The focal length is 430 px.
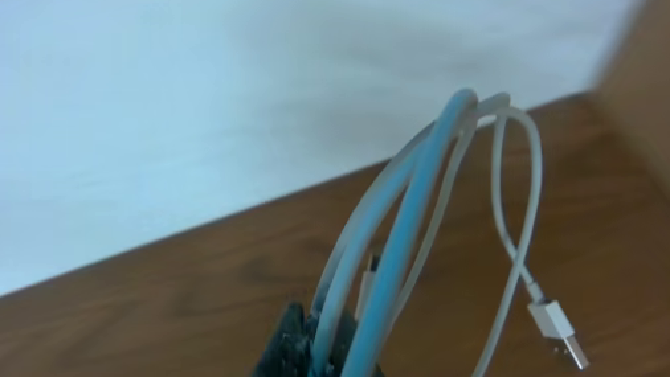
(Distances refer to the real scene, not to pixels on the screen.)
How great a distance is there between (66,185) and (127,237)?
121 millimetres

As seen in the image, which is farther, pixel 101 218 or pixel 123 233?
pixel 123 233

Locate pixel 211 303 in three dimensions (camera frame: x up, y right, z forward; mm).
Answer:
(-130, -140, 475)

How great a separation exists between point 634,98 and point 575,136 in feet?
0.235

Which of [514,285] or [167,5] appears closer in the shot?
[167,5]

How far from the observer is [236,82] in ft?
1.204

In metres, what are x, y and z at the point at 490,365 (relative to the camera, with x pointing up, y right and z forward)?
(-0.171, 0.148, 0.425)

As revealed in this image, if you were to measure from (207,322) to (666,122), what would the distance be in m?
0.531

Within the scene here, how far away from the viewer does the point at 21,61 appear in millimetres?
282

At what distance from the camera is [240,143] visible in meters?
0.432

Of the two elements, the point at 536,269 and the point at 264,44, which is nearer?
the point at 264,44

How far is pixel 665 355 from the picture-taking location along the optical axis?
1.376 ft

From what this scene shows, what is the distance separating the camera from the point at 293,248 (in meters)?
0.501

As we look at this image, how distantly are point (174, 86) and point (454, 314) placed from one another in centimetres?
34.9

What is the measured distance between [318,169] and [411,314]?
194 millimetres

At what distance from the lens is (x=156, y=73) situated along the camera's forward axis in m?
0.330

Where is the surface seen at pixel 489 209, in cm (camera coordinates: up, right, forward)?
(-2.4, 17.5, 50.5)

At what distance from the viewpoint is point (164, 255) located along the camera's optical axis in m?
0.509

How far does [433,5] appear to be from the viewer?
1.248 ft

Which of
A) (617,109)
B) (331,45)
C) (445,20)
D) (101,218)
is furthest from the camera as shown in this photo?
(617,109)

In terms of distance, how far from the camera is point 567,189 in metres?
0.510

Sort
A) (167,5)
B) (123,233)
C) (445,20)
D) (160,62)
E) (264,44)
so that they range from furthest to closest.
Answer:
(123,233) > (445,20) > (264,44) > (160,62) > (167,5)

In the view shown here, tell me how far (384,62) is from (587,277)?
30.2 centimetres
